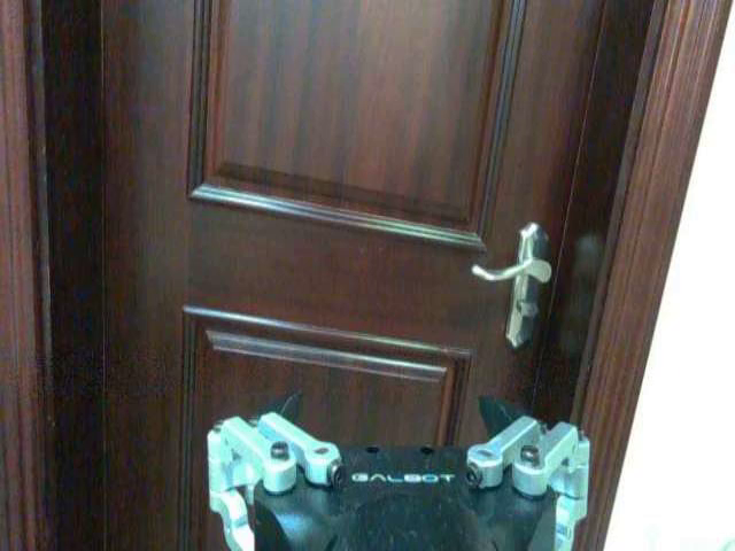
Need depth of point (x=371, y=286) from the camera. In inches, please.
24 inches
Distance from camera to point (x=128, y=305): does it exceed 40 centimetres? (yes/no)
yes
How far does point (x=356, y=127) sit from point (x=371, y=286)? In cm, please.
18 centimetres
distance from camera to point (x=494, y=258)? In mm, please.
603 millimetres
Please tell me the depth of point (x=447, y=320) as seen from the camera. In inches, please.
24 inches
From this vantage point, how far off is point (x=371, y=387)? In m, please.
0.63 metres
